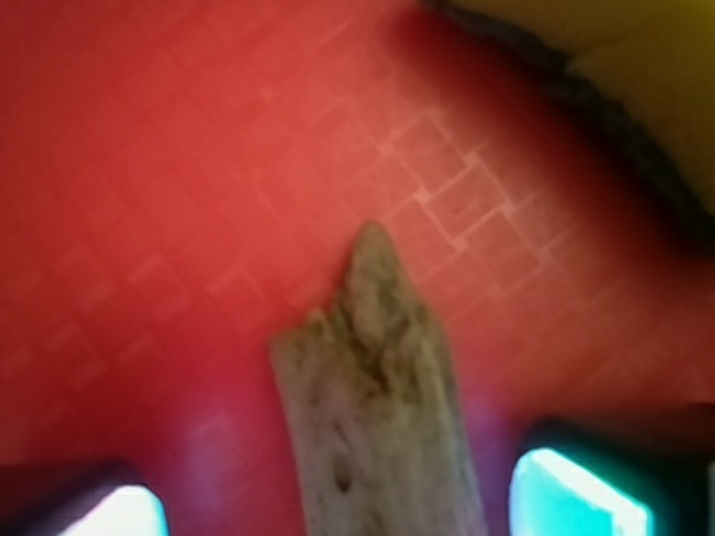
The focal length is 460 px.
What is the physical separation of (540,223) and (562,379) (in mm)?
26

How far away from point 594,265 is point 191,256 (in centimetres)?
6.6

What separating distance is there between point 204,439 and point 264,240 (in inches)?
1.35

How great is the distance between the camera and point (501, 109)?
0.253ft

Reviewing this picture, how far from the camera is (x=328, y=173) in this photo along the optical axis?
0.08m

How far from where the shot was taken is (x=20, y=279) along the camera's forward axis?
0.243 feet

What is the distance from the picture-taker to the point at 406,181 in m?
0.08

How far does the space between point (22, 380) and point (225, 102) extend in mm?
59

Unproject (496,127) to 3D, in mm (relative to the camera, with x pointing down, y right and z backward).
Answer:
(-23, 23, -77)

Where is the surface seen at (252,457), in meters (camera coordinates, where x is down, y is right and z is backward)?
(0.031, -0.017, -0.073)

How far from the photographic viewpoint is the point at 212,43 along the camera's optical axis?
7.7cm

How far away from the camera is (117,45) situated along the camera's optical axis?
0.253 feet

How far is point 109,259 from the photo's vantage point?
0.07 metres

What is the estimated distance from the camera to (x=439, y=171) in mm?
76

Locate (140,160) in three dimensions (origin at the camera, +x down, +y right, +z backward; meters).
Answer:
(-0.018, -0.036, -0.076)

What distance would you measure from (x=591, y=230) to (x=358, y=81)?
0.04 m

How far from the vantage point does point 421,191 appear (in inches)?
2.99

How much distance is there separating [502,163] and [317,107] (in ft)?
0.10
